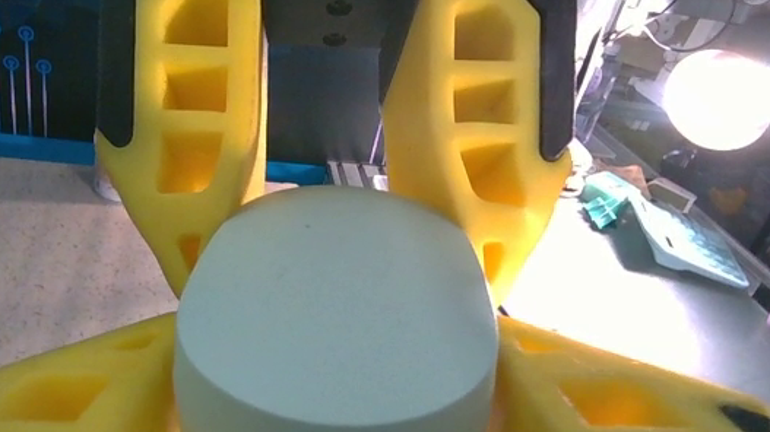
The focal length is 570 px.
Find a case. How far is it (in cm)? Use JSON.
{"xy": [336, 326], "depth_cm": 6.5}
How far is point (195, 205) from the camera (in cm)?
9.2
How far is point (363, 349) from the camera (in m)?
0.062
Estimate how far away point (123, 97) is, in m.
0.092
